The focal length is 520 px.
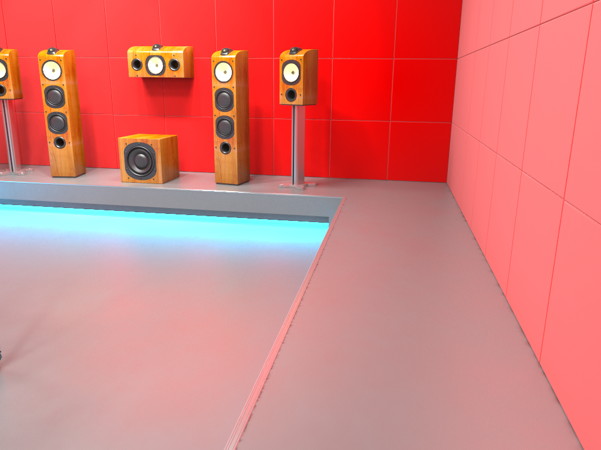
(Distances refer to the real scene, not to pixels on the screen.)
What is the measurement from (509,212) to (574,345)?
33.9 inches

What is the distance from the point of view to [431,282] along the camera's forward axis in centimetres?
218

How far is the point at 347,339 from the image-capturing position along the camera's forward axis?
1682 millimetres

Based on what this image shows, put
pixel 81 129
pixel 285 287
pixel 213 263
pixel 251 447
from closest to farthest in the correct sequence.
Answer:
pixel 251 447 → pixel 285 287 → pixel 213 263 → pixel 81 129

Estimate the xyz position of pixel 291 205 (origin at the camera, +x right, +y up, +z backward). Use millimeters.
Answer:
(-68, 142, -3864)

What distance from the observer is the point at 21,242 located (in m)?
3.47

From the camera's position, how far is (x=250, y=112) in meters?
4.53

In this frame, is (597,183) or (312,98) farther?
(312,98)

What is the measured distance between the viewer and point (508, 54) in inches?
87.9

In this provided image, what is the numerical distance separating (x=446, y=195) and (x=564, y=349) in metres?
2.63

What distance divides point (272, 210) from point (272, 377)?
2.50m

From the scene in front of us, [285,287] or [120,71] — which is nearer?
[285,287]

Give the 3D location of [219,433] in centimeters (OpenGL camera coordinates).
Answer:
(-25, -65, -161)

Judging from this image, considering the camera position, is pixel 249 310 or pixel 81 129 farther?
pixel 81 129

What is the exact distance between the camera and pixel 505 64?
228 cm

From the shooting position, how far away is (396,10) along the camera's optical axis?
13.5ft

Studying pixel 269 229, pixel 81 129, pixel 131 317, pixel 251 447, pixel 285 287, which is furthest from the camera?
pixel 81 129

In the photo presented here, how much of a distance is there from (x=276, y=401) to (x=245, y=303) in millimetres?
1221

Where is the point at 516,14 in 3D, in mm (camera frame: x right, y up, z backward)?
(883, 861, -2130)

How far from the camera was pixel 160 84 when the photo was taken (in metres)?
4.61

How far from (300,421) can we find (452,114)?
11.5 feet

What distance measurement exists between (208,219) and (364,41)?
1.91 m

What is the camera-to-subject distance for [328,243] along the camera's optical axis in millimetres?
2689
